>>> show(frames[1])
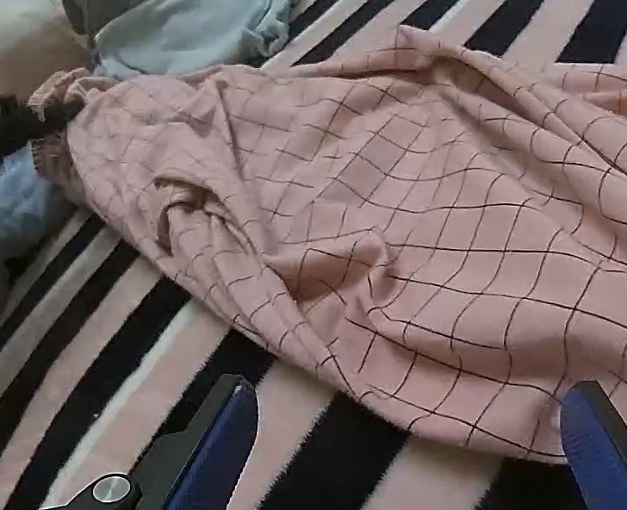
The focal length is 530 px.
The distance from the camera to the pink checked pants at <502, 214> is 17.4 cm.
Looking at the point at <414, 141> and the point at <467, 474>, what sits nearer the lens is the point at <467, 474>.
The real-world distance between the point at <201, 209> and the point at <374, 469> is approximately 15.1 cm.
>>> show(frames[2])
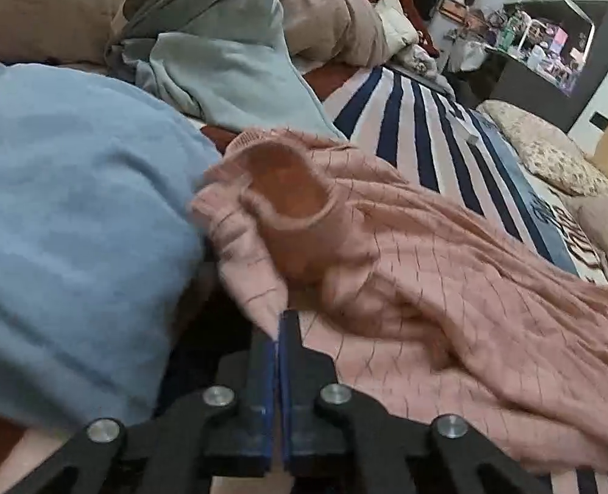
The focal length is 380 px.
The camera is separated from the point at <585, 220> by 62.7 cm.
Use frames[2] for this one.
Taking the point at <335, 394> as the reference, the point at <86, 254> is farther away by 3.8 cm.
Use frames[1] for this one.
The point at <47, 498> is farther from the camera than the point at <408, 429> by 6.3 cm.
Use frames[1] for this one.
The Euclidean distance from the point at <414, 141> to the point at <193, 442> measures 17.6 cm.
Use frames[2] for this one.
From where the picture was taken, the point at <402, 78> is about 116.6 cm away.
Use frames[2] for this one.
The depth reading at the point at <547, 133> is 106.0 cm.
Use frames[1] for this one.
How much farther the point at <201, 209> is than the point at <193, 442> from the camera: 16.4 cm.
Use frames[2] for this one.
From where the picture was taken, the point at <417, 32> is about 167.8 cm away.
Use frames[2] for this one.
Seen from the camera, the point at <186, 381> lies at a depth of 15.3 cm.
